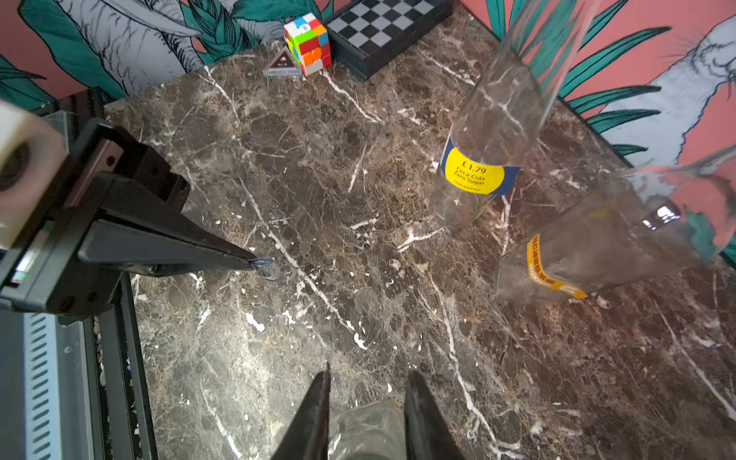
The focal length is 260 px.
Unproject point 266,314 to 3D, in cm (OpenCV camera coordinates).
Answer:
(-12.5, 9.3, 32.7)

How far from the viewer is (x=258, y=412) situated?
0.290m

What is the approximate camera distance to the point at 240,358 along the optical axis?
1.017 feet

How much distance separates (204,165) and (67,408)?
1.065ft

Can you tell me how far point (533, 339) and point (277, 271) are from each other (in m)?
0.327

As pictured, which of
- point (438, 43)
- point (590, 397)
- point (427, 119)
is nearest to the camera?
point (590, 397)

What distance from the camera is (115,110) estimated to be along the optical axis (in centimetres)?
45.9

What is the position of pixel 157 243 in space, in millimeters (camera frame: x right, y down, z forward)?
(-111, 4, 138)

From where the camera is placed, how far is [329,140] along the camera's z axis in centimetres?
41.9

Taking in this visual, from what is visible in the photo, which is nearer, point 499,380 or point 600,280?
point 600,280

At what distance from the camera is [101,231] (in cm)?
12.9

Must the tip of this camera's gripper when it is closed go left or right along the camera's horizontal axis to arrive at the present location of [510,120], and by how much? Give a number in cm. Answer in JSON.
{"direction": "right", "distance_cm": 11.2}

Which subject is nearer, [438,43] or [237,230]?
[237,230]

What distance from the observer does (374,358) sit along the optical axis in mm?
305

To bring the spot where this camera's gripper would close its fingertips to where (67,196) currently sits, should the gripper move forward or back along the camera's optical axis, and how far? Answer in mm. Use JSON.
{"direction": "forward", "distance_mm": 37}

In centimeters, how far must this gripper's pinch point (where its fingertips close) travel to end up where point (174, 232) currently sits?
12.9

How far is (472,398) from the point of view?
11.28 inches

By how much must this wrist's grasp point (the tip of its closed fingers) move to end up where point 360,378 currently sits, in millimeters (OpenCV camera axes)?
(-6, 103, 202)

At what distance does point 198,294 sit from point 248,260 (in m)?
0.238

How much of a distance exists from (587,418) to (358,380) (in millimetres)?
249

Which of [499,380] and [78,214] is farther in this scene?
[499,380]

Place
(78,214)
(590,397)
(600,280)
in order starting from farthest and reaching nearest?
(590,397) > (600,280) > (78,214)

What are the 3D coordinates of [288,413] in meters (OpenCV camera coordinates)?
(-0.086, 0.185, 0.289)

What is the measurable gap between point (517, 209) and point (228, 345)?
41.9cm

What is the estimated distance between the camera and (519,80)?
0.179 metres

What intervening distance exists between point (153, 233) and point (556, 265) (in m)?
0.285

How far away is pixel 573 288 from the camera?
21.4 centimetres
